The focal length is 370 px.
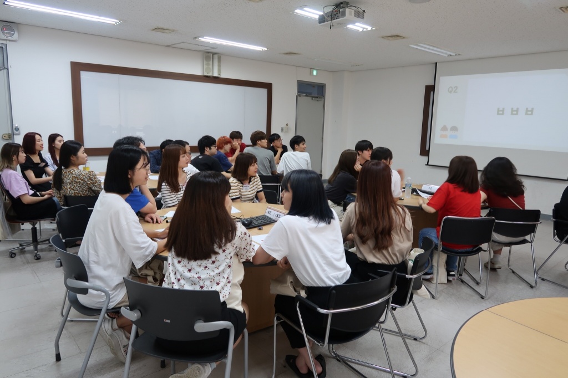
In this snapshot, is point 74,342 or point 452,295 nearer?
point 74,342

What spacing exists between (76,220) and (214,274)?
165cm

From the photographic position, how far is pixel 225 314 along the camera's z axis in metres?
1.80

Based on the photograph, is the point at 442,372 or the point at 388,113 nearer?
the point at 442,372

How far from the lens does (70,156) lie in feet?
11.9

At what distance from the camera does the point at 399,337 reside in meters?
2.77

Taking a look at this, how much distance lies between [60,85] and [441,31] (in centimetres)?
572

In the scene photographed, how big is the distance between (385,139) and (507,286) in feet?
18.4

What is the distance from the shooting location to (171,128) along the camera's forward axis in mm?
6973

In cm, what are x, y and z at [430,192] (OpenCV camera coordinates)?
(177, 4, 446)

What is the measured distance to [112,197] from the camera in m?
2.02

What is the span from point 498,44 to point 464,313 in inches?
184

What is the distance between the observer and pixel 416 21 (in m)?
4.67

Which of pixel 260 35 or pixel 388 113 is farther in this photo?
pixel 388 113

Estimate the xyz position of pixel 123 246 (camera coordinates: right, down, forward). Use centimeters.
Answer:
(-86, 31, 200)

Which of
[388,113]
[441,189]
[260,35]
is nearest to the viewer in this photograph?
[441,189]

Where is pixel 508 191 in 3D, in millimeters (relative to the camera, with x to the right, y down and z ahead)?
(2264, 25, 3740)

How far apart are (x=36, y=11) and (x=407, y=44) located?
5320 millimetres

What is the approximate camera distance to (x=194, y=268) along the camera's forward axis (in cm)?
179

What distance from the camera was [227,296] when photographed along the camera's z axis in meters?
1.83

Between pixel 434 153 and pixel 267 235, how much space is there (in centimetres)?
696

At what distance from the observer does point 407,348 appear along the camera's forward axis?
91.9 inches

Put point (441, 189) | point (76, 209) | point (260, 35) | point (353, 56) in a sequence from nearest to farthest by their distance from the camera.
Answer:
point (76, 209) < point (441, 189) < point (260, 35) < point (353, 56)
